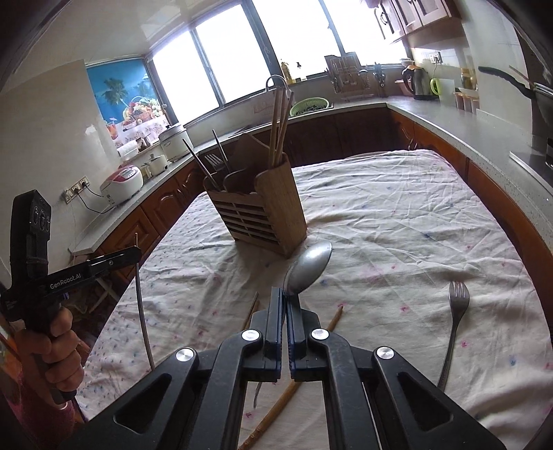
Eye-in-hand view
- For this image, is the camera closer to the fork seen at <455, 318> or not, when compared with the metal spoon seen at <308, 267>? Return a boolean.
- false
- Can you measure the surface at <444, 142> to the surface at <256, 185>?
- approximately 61.6cm
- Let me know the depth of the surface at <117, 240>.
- approximately 87.1cm
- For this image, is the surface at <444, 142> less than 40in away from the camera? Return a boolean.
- true
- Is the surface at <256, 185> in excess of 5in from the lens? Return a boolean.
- true
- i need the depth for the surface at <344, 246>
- approximately 30.9cm
